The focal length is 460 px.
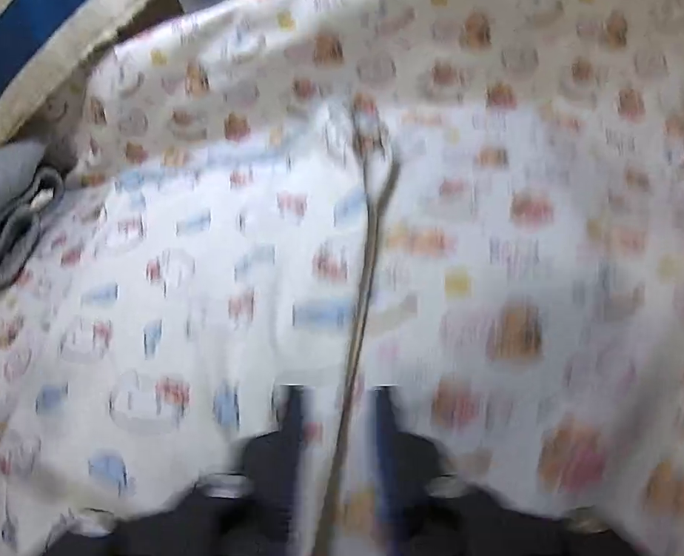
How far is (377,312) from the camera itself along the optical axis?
0.249 metres

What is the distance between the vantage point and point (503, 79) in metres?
0.371

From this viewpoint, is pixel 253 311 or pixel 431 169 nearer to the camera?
pixel 253 311

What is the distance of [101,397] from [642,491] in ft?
0.917

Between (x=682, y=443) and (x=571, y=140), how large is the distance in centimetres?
27.7

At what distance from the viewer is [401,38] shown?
35.6cm

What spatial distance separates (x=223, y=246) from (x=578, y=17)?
0.351 meters

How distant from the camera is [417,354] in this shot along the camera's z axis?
8.74 inches

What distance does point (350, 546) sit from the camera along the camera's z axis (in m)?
0.162

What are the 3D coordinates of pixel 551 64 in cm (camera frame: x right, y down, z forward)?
(18.9, -19.3, 34.8)

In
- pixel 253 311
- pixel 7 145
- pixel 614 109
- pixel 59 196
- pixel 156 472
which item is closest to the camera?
pixel 156 472

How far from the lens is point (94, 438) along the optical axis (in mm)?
211

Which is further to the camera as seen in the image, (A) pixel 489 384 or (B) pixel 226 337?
(B) pixel 226 337

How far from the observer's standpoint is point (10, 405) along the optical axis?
26.3cm

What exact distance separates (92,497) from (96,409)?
2.23 inches

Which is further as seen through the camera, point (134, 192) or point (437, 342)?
point (134, 192)

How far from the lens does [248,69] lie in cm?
38.9

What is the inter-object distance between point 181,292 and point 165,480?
0.440 feet

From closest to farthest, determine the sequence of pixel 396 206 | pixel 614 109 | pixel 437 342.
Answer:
pixel 437 342, pixel 396 206, pixel 614 109

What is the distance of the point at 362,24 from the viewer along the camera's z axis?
0.349 meters

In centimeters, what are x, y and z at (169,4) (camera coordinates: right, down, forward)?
(-17.6, -28.2, 38.4)

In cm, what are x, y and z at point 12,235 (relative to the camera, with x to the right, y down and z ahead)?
(-36.5, -4.8, 40.9)

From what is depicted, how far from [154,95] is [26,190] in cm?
19.2
